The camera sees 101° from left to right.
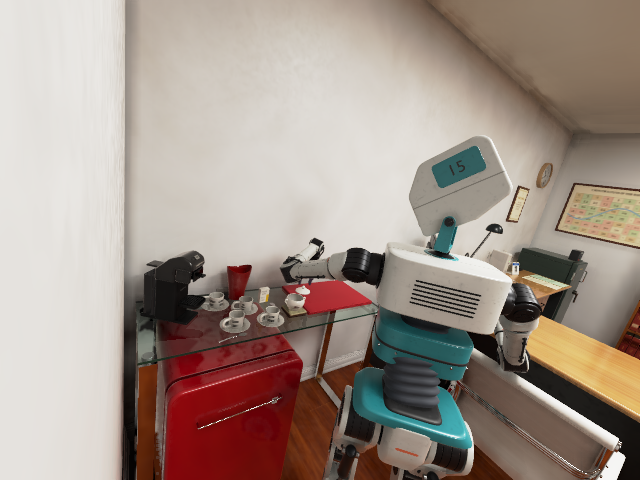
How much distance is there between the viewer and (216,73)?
1.075 metres

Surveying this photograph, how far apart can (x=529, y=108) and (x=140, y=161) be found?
3267mm

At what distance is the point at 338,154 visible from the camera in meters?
1.516

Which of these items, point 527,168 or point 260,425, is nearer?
point 260,425

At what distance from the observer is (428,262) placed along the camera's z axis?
27.81 inches

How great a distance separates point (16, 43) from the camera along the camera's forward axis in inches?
2.39

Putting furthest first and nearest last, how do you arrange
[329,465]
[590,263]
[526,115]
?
[590,263], [526,115], [329,465]

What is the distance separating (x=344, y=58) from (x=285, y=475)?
2.099m

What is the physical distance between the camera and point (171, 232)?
1.160 m

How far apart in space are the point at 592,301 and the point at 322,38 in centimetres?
420.2

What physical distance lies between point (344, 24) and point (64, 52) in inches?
61.81

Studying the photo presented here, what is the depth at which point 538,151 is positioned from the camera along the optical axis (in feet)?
9.751

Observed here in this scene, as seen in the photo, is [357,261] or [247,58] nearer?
[357,261]

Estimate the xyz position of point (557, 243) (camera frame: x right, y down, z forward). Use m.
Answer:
(3.126, 0.046, 3.504)

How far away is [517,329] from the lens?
792 millimetres

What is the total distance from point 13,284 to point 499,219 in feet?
11.647

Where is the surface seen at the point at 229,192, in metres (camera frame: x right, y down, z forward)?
(-0.423, -0.222, 1.245)

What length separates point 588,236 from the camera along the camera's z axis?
10.673 feet

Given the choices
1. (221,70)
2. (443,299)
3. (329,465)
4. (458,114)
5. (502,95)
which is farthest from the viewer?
(502,95)

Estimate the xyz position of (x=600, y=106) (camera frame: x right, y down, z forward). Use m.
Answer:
(2.606, -1.240, 2.473)

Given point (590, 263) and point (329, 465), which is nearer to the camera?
point (329, 465)

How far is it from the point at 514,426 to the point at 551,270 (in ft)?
10.000

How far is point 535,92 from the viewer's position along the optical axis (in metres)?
2.439
